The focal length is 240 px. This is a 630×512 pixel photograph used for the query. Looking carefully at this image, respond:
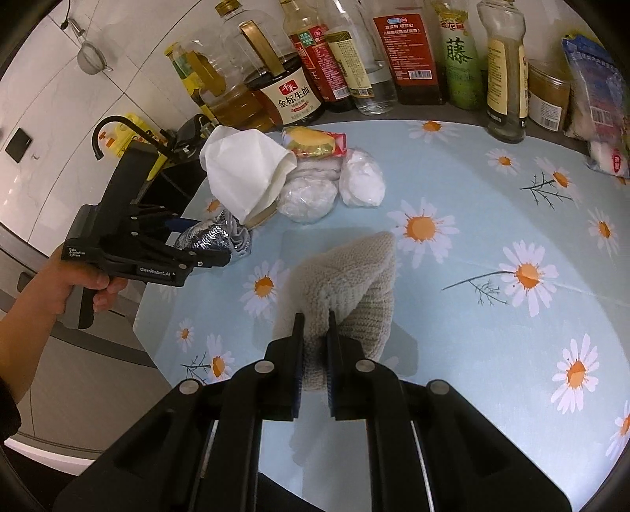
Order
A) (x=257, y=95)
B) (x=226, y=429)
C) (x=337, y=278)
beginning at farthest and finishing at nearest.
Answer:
(x=257, y=95) → (x=337, y=278) → (x=226, y=429)

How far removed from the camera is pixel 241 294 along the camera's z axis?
25.1 cm

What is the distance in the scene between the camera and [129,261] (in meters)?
0.152

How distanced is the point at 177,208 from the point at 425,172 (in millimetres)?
785

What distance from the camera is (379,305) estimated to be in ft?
0.464

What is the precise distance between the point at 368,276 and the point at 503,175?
19.6 cm

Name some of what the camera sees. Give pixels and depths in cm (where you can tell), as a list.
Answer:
- beige knitted cloth (347, 284): 11.8 cm
- black faucet (120, 119)
- table (473, 221): 17.6 cm
- yellow snack pack (311, 142): 21.8 cm

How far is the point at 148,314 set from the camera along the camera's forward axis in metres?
0.321

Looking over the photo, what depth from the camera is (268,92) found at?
0.954 feet

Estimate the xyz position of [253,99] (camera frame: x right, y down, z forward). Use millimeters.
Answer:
(-103, -285, 349)

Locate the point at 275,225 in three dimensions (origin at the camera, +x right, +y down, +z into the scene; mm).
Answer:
(-42, -41, 274)

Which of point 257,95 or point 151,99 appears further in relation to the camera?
point 151,99

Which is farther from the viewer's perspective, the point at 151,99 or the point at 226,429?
the point at 151,99

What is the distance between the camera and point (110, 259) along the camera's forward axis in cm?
14.4

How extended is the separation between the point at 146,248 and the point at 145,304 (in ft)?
0.762

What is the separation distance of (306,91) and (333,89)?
0.042 metres

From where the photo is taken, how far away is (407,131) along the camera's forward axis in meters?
0.254

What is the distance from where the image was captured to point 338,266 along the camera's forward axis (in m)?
0.124
